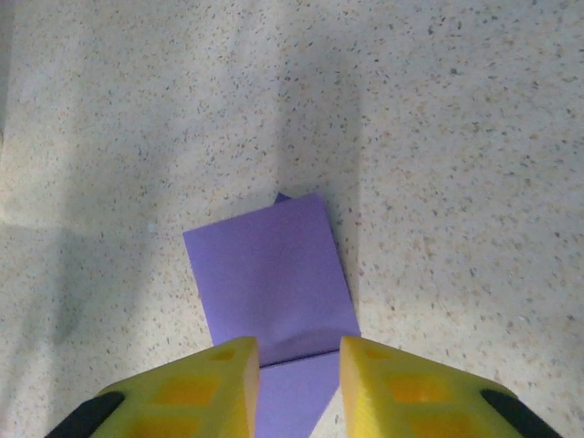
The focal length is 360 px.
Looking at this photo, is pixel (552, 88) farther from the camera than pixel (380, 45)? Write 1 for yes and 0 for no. 0
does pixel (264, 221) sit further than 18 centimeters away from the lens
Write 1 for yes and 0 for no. 1
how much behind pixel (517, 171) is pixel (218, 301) 4.4 centimeters
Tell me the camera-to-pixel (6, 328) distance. 38.9 centimeters
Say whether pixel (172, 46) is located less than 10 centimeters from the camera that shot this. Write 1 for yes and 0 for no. 0
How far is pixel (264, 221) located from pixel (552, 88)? 17.4 centimeters
